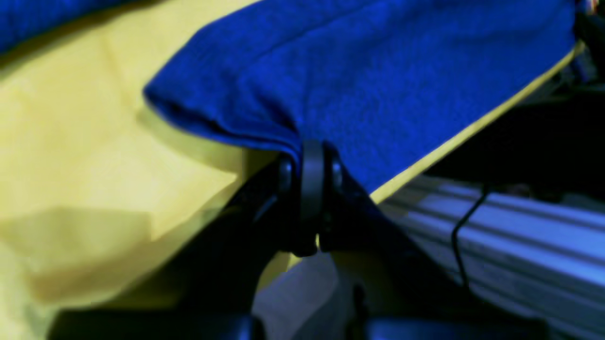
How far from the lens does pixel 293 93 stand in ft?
0.374

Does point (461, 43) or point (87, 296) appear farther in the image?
point (461, 43)

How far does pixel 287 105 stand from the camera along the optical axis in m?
0.112

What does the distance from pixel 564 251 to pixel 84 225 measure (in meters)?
0.259

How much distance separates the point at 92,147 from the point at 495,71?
0.260 meters

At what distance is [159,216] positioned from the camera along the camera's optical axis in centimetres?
9.6

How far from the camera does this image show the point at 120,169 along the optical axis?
0.088 meters

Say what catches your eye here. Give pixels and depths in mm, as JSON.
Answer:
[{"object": "blue fabric", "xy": [378, 85], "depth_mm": 142}, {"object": "aluminium rail", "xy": [520, 226], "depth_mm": 187}]

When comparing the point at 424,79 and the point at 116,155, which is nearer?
the point at 116,155

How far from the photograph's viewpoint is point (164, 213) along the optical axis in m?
0.097

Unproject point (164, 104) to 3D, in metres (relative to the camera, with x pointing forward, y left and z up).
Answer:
(0.092, 0.051, 0.025)

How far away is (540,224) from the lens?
18.7cm

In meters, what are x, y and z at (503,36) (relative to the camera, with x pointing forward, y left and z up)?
(0.201, -0.155, 0.108)

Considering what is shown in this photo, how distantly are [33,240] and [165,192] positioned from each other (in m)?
0.040

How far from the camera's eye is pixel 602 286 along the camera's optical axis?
14.5 centimetres

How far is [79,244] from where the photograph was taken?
0.085m

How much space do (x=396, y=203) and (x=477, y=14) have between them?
0.509 ft

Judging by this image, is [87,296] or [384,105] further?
[384,105]
